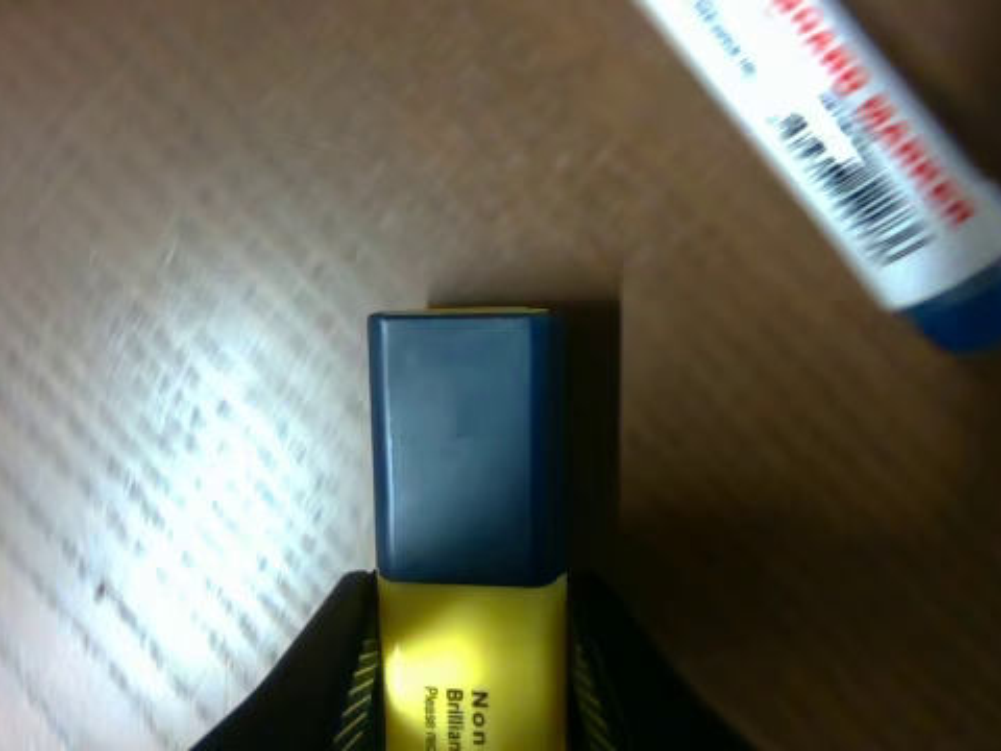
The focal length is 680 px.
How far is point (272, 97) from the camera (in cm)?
9.6
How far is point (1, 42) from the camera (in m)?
0.101
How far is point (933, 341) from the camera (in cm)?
8.0
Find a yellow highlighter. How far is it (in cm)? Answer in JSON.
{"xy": [464, 364], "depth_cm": 7.8}
